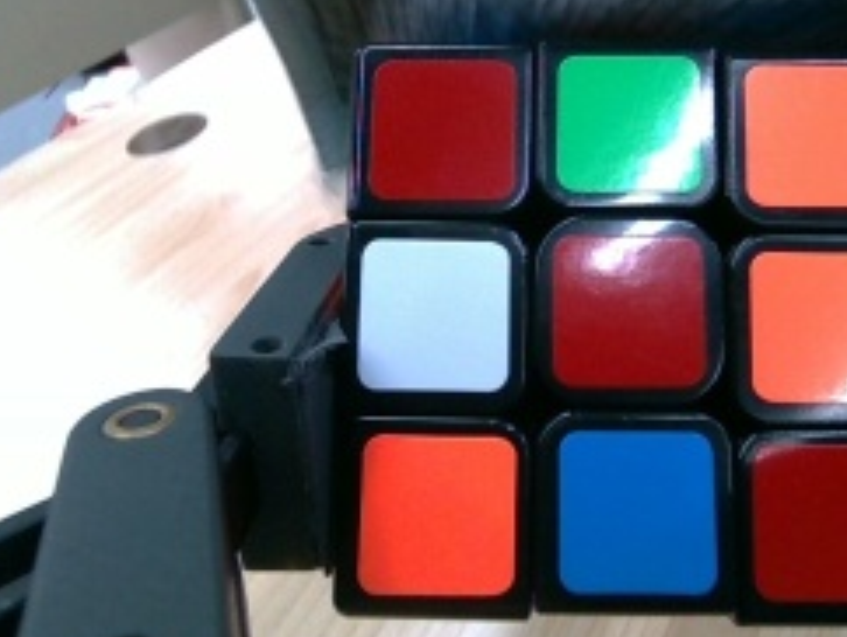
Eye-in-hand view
Suppose I mirror this picture across its vertical axis. Would the cube seen at (631, 330) then appear on the right or left? Answer: left
Of two statements, 'the cube seen at (631, 330) is left of the centre' and 'the cube seen at (631, 330) is right of the centre', which is true, the first or the second? Answer: the second
